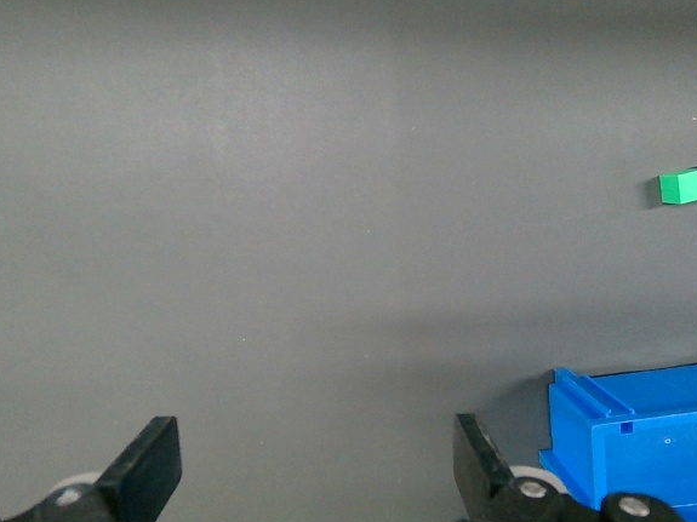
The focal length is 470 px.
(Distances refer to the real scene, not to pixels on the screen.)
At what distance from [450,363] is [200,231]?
1.184 feet

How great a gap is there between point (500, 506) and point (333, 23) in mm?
568

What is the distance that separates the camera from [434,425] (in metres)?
0.621

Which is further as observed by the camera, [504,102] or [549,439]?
[549,439]

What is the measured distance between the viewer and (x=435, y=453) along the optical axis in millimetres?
626

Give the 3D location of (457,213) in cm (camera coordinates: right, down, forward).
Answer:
(13.6, -5.9, 58.7)

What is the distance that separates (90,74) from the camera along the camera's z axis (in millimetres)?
561

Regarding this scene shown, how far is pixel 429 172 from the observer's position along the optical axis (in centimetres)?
58.0

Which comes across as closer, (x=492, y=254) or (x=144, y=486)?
(x=144, y=486)

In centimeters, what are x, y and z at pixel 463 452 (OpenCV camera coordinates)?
(3.3, 5.6, 13.5)

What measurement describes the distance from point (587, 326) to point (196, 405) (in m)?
0.521

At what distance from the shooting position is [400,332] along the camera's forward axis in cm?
60.4

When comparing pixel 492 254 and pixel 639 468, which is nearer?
pixel 492 254

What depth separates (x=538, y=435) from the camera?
62.4 cm

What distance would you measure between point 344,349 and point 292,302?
0.091 metres

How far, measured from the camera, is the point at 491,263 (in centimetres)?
59.5

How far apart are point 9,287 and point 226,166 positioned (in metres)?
0.320

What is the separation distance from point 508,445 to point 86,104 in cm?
69.0

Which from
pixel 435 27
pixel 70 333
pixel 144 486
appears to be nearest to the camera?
pixel 144 486

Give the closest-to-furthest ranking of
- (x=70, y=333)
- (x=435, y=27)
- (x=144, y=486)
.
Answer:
1. (x=144, y=486)
2. (x=435, y=27)
3. (x=70, y=333)

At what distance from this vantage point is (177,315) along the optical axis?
598mm

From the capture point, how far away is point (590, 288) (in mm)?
600

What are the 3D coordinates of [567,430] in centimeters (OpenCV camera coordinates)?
(26.4, 20.4, 55.9)
